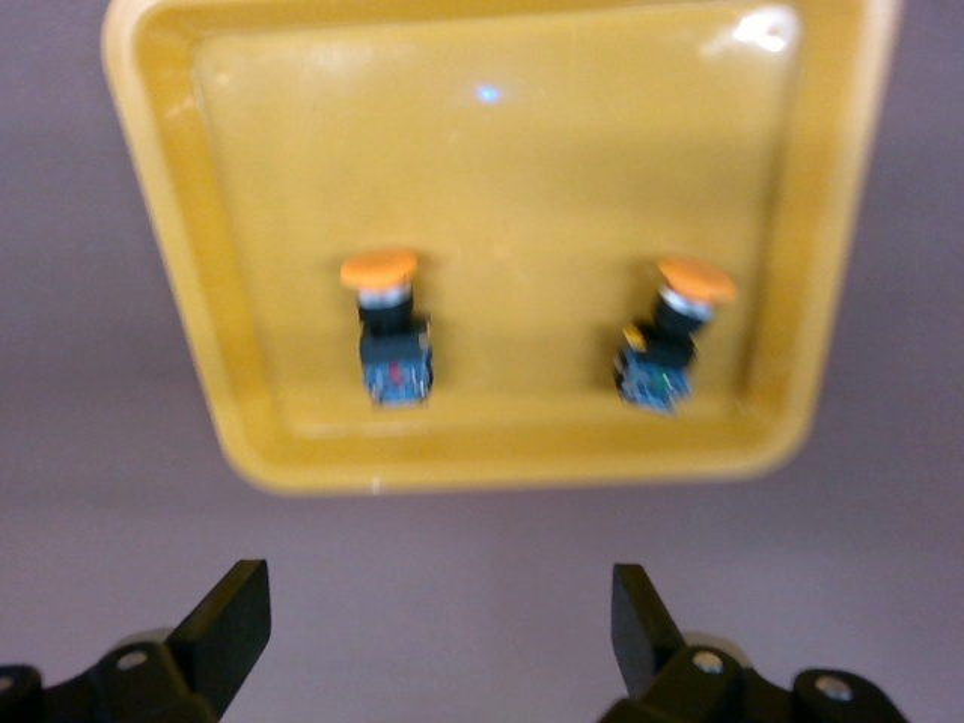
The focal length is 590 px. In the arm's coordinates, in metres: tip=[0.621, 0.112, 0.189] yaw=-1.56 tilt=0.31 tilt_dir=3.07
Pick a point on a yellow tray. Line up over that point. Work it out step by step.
Yellow tray: pixel (547, 146)
Going straight down, the gripper lands at: (471, 335)
Error right in the image ~ 0.040 m
Error up in the image ~ 0.102 m
Image right, in the arm's axes = (cos(yaw), sin(yaw)) = (cos(-1.56), sin(-1.56)) = (0.011, -1.000)
Image up, in the arm's axes = (-sin(yaw), cos(yaw)) = (1.000, 0.011)
Move = error right * image right + error up * image up = 0.040 * (0.011, -1.000) + 0.102 * (1.000, 0.011) = (0.102, -0.039) m
New position = tip + move = (0.621, 0.112) + (0.102, -0.039) = (0.723, 0.073) m
Length of the move = sqrt(0.102**2 + (-0.039)**2) = 0.109 m
Already lined up (within 0.02 m)? 0.109 >= 0.02, so no
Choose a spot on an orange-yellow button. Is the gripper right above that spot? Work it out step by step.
Orange-yellow button: pixel (695, 279)
Going straight down, the gripper lands at: (471, 335)
Error right in the image ~ 0.115 m
Error up in the image ~ 0.039 m
Image right, in the arm's axes = (cos(yaw), sin(yaw)) = (cos(-1.56), sin(-1.56)) = (0.011, -1.000)
Image up, in the arm's axes = (-sin(yaw), cos(yaw)) = (1.000, 0.011)
Move = error right * image right + error up * image up = 0.115 * (0.011, -1.000) + 0.039 * (1.000, 0.011) = (0.040, -0.115) m
New position = tip + move = (0.621, 0.112) + (0.040, -0.115) = (0.661, -0.003) m
Length of the move = sqrt(0.040**2 + (-0.115)**2) = 0.122 m
Lined up (within 0.02 m)? 0.122 >= 0.02, so no
